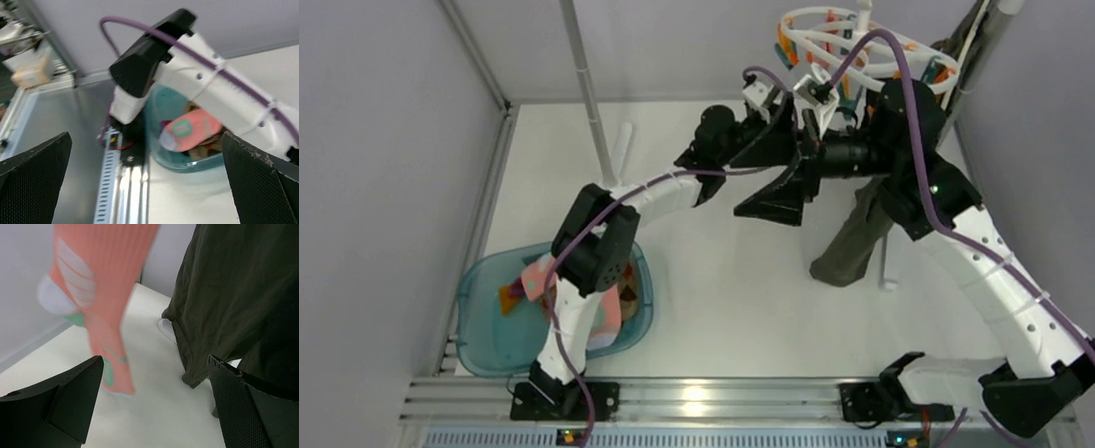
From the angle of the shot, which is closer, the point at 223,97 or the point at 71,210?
the point at 223,97

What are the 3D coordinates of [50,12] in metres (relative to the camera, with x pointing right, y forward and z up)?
(-0.308, 0.746, 0.308)

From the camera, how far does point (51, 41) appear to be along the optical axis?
0.801 m

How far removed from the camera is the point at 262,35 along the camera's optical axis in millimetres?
778

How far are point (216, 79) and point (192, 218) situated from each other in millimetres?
356

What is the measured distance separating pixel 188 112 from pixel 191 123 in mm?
33

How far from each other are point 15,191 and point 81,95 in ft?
2.696

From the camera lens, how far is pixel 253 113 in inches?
10.74

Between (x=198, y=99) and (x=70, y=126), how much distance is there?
0.596m

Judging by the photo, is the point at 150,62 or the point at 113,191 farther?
the point at 113,191

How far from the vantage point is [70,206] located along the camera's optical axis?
62.6 cm

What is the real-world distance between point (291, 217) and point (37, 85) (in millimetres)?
1052

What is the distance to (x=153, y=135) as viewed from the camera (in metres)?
0.617

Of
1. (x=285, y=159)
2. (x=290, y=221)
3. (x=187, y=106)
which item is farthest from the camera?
(x=187, y=106)

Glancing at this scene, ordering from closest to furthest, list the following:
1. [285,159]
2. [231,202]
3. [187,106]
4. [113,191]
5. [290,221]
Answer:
[290,221] → [285,159] → [231,202] → [113,191] → [187,106]

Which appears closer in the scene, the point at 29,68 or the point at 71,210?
the point at 71,210

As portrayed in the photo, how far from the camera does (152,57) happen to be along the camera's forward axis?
26.8cm

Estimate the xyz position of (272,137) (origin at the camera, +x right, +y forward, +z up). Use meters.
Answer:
(0.136, 0.267, -0.028)

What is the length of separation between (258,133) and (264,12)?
588mm

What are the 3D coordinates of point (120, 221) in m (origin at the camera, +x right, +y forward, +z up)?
(-0.065, 0.560, -0.248)

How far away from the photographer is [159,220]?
0.537 metres

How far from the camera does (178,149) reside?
585 millimetres

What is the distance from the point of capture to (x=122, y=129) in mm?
627
